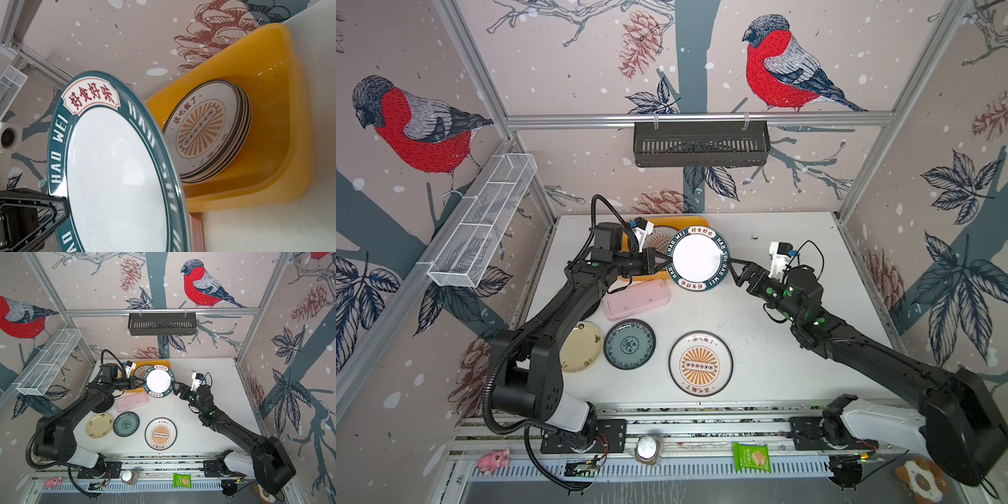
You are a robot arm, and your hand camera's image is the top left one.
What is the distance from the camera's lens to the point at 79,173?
0.224 m

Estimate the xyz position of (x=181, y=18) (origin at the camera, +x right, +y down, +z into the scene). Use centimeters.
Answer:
(2.6, -21.4, 55.4)

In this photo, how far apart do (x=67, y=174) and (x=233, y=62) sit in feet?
1.080

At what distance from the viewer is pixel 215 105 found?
1.444 feet

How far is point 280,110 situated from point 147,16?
13.50 inches

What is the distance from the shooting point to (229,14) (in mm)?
521

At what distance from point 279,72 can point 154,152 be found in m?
0.349

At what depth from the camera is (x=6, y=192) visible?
0.247 meters

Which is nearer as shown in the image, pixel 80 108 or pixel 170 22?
pixel 80 108

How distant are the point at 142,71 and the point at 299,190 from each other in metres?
0.512

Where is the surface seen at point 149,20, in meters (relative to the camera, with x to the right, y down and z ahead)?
(-0.044, -0.222, 0.576)

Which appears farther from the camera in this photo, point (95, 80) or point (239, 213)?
point (239, 213)

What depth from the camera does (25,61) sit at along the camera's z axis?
730mm

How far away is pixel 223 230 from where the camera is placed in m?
0.365

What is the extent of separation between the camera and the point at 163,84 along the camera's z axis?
28.89 inches

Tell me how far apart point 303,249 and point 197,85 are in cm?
30.0

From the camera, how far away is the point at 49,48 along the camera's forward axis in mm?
729

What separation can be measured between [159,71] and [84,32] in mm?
217

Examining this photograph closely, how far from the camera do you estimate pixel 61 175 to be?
240 millimetres

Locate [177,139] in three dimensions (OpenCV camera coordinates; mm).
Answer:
(14, 23, 474)

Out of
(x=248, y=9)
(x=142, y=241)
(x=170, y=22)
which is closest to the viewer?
(x=142, y=241)

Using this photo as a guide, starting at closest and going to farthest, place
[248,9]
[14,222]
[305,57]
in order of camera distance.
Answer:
[14,222] → [305,57] → [248,9]

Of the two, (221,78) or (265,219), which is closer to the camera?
(265,219)
